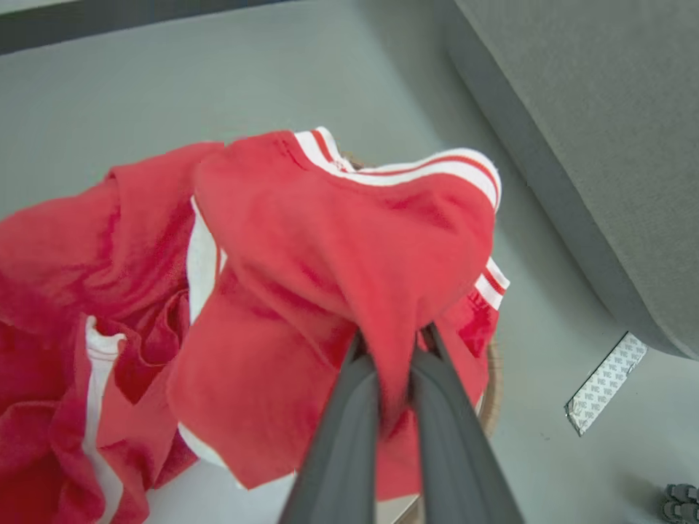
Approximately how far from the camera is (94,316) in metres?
0.205

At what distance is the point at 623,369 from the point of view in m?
0.440

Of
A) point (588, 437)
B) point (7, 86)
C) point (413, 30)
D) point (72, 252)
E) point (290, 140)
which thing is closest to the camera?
point (290, 140)

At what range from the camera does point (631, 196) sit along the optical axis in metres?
0.314

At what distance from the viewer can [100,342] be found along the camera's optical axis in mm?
201

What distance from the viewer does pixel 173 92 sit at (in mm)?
395

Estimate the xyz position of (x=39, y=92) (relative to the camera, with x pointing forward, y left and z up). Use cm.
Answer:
(35.9, 29.4, 16.2)

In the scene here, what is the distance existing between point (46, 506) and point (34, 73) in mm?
383

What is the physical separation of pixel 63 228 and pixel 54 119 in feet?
0.820

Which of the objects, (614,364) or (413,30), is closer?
(614,364)

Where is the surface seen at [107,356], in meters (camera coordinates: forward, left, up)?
(0.201, 0.131, -0.052)

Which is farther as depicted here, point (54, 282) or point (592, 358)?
point (592, 358)

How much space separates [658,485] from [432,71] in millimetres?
649

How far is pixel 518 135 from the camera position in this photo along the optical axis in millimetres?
407

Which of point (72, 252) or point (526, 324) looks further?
point (526, 324)

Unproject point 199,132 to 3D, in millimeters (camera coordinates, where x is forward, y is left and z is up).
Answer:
(388, 155, 135)

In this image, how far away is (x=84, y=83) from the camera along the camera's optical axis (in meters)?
0.372

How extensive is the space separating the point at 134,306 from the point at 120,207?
5.6 cm

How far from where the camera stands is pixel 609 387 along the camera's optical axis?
426 millimetres

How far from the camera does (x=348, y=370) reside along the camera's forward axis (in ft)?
0.253

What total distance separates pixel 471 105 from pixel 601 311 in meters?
0.350

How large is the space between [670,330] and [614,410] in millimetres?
152

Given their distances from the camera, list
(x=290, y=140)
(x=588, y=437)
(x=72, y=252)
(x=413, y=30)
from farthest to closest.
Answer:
(x=413, y=30)
(x=588, y=437)
(x=72, y=252)
(x=290, y=140)
